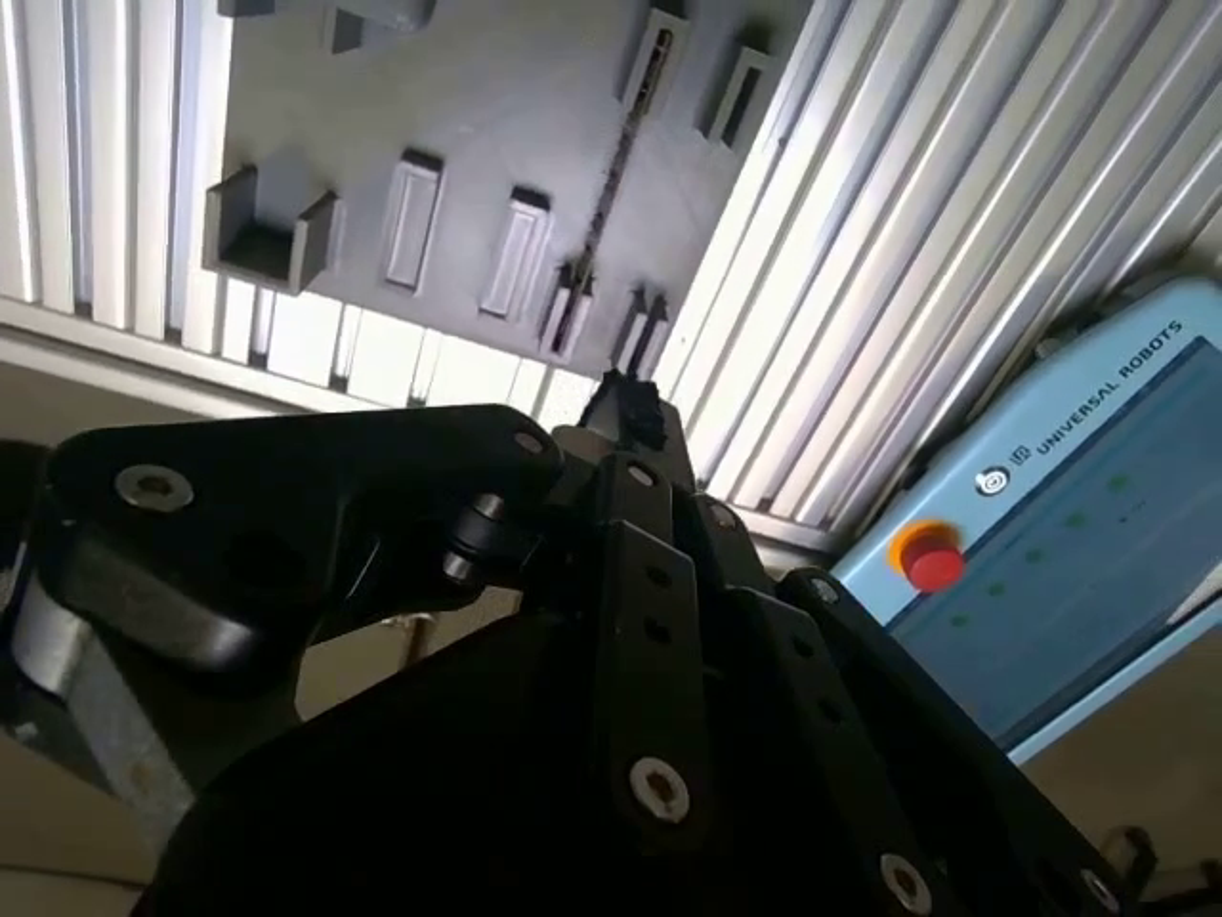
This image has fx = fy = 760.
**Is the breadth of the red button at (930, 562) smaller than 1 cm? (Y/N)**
N.

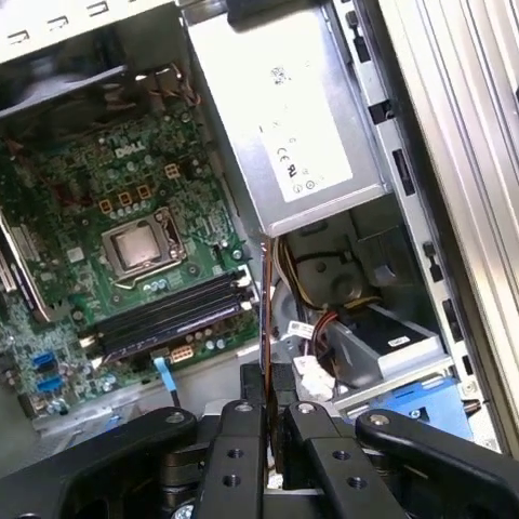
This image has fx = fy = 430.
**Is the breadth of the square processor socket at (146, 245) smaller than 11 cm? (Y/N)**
Y.

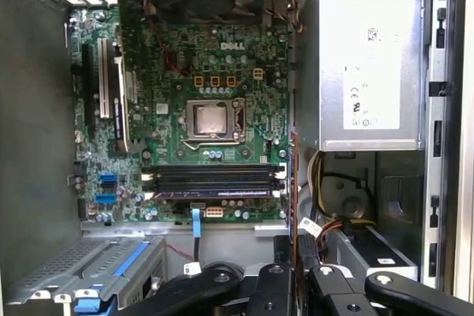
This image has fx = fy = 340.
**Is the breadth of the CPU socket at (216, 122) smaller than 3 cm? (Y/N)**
N.

